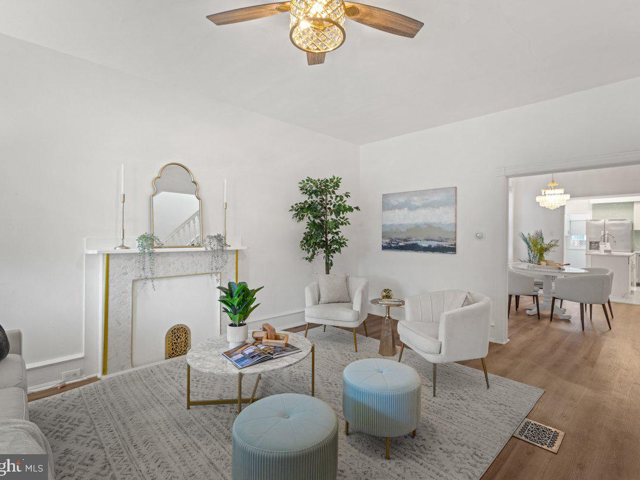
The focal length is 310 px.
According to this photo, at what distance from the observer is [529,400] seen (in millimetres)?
2498

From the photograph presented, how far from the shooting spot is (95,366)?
9.82ft

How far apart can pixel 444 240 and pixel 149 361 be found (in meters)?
3.92

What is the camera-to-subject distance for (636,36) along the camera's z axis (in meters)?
2.28

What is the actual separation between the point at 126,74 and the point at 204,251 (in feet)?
6.36

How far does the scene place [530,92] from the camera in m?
3.23

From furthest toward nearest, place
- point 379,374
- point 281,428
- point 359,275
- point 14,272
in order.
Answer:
point 359,275 > point 14,272 > point 379,374 > point 281,428

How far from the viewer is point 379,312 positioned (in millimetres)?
5186

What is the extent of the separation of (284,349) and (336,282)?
1.80 metres

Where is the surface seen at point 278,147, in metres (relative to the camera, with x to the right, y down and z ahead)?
(-0.58, -1.32, 4.38)

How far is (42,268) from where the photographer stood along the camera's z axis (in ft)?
8.96

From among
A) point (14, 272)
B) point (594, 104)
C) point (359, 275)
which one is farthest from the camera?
point (359, 275)

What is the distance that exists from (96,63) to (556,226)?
911 centimetres

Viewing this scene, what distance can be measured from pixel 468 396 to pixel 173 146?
3.83m

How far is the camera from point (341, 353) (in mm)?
3513

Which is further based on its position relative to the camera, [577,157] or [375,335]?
[375,335]

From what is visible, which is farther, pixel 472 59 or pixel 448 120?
pixel 448 120

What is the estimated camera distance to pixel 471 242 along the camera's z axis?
13.4ft

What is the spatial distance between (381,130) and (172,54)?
2.91 m

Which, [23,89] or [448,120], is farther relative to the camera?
[448,120]

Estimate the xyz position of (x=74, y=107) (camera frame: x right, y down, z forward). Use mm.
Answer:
(-2225, -1208, 2871)

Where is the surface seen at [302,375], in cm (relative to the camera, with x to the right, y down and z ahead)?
(-16, 131, 299)

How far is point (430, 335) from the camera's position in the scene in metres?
2.81
